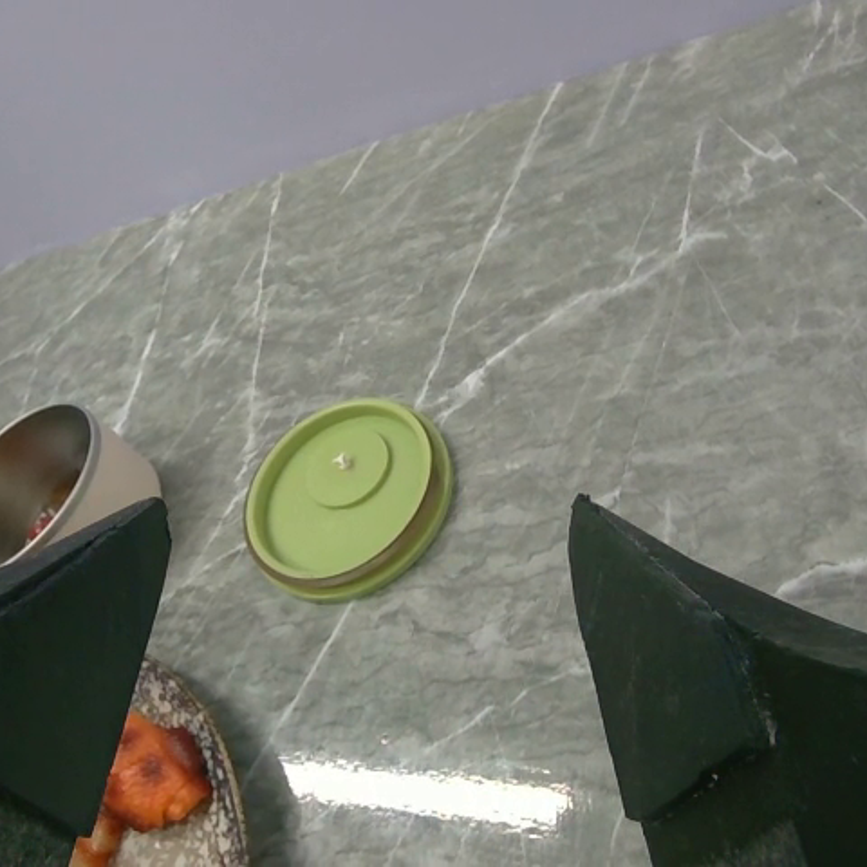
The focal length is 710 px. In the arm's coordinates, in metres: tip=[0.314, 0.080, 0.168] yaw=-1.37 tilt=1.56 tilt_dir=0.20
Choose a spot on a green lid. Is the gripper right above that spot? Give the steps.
Green lid: at (342, 497)
Going straight down, the gripper lands at: (568, 729)
Gap right in the image ≈ -0.092 m
Gap up in the image ≈ 0.119 m
Image right, in the arm's axes = (cos(yaw), sin(yaw)) = (cos(-1.37), sin(-1.37)) = (0.199, -0.980)
Image up, in the arm's axes = (-sin(yaw), cos(yaw)) = (0.980, 0.199)
Move = gap right · image right + gap up · image up = -0.092 · (0.199, -0.980) + 0.119 · (0.980, 0.199) = (0.098, 0.114) m
New position = tip + move = (0.314, 0.080) + (0.098, 0.114) = (0.412, 0.194) m
Length of the move = √(0.098² + 0.114²) = 0.150 m
Lined up (within 0.02 m)? 0.150 ≥ 0.02, so no
